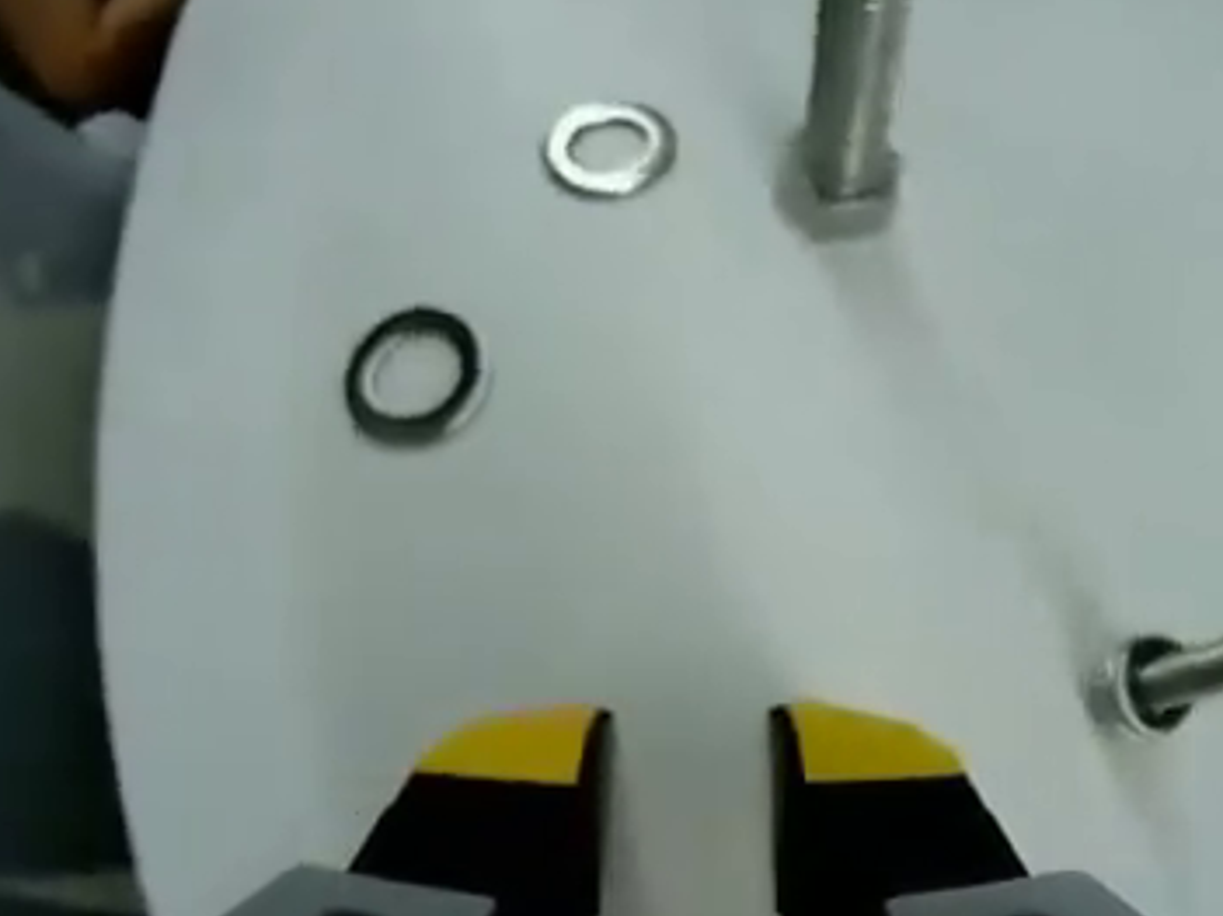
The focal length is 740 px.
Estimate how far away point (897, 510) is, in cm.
14.4
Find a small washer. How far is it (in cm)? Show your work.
Location: (594, 116)
Endpoints: (545, 151), (674, 151)
Size in pixels = 674 - 545 = 129 px
Physical size ~ 3.6 cm
Depth = focal length * physical size / size in pixels = 740 * 3.6 / 129 = 20.7 cm
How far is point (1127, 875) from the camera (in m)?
0.101
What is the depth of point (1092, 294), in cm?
16.7
